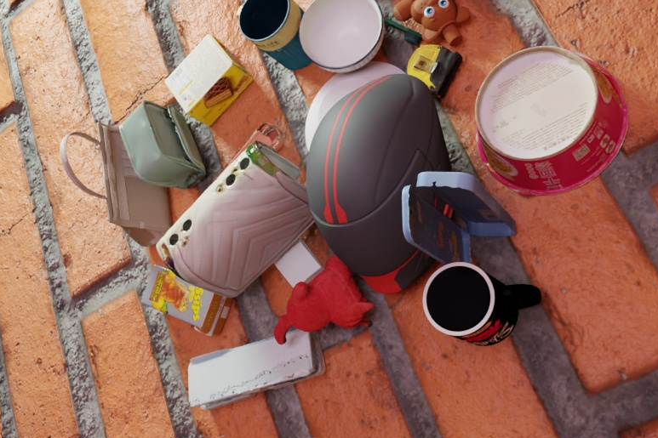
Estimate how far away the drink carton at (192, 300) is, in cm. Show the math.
Edge pixels: (146, 281), (226, 318)
Actual size ≈ 12.8 cm
Apparent size = sqrt((226 - 146)^2 + (318 - 281)^2) = 88 px
Focal length ≈ 780 px
Depth = focal length * actual size / apparent size = 780 * 12.8 / 88 = 113.5 cm
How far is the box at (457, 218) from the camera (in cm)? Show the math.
Edge pixels: (401, 223), (515, 223)
Actual size ≈ 12.5 cm
Apparent size = 515 - 401 = 114 px
Depth = focal length * actual size / apparent size = 780 * 12.5 / 114 = 85.5 cm
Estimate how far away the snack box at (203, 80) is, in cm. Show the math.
Edge pixels: (233, 57), (183, 111)
Actual size ≈ 11.3 cm
Apparent size = sqrt((233 - 183)^2 + (111 - 57)^2) = 74 px
Depth = focal length * actual size / apparent size = 780 * 11.3 / 74 = 119.1 cm
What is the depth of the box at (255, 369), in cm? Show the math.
Edge pixels: (187, 388), (321, 349)
Actual size ≈ 18.9 cm
Apparent size = sqrt((321 - 187)^2 + (388 - 349)^2) = 140 px
Depth = focal length * actual size / apparent size = 780 * 18.9 / 140 = 105.3 cm
